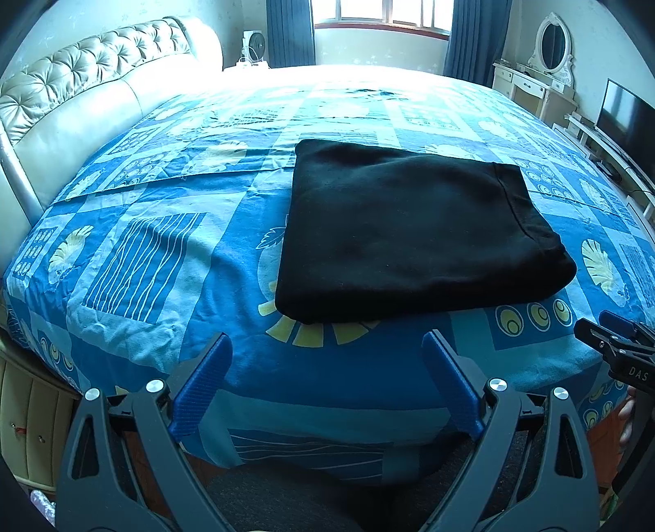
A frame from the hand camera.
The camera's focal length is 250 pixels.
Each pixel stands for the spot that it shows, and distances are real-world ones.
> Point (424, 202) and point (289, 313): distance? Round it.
15 centimeters
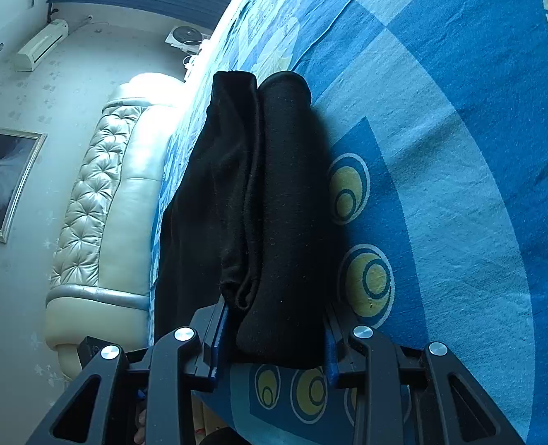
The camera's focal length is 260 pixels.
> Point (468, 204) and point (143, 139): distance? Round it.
157 centimeters
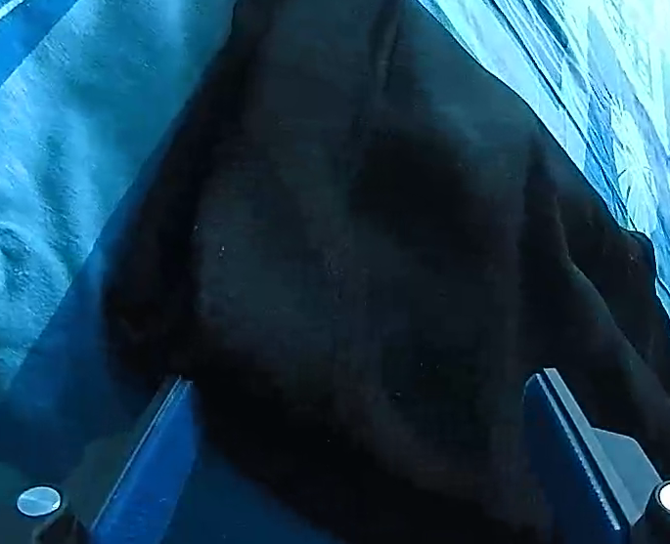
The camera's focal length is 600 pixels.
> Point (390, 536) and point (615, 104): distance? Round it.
41 centimeters
